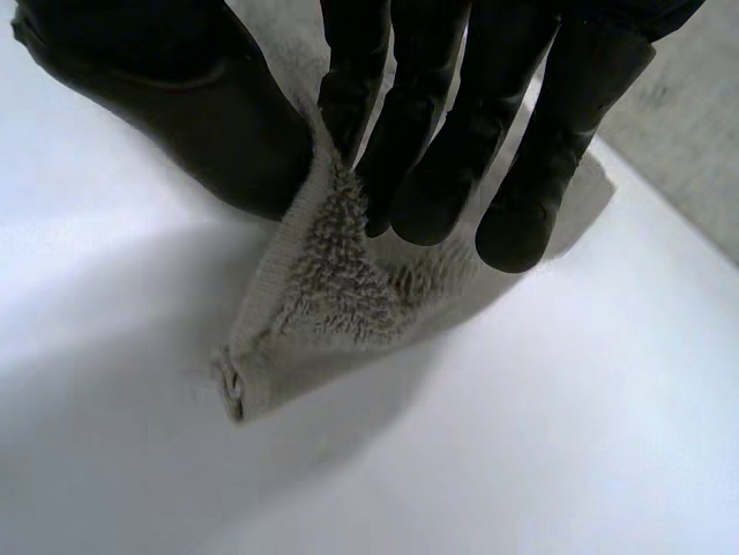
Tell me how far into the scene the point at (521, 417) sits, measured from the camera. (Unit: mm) 167
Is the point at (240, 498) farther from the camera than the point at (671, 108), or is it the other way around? point at (671, 108)
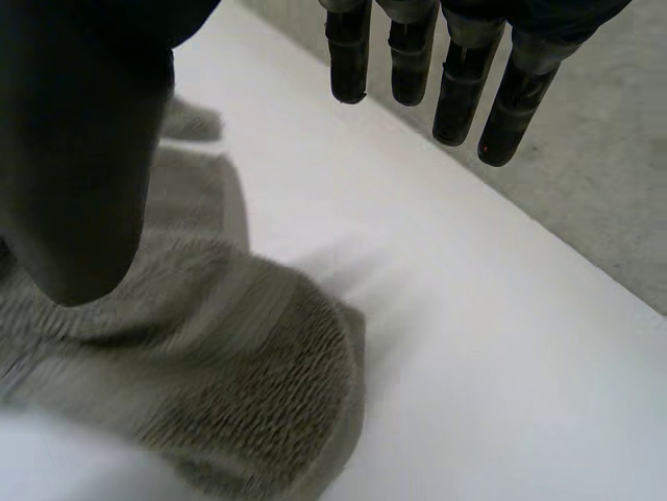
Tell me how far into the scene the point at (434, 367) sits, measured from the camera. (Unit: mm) 262
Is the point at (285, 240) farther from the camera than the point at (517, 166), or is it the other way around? point at (517, 166)
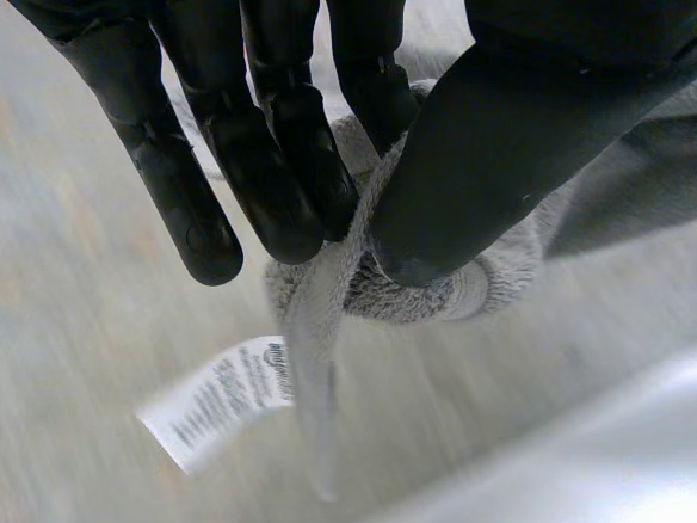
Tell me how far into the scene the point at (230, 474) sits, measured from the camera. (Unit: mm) 518
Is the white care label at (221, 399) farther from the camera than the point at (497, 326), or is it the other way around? point at (497, 326)
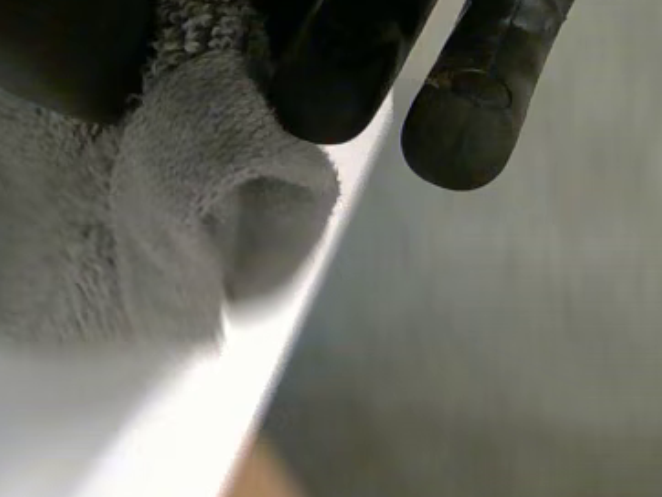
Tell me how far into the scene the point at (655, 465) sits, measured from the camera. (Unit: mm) 786
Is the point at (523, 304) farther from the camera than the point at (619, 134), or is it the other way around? point at (523, 304)
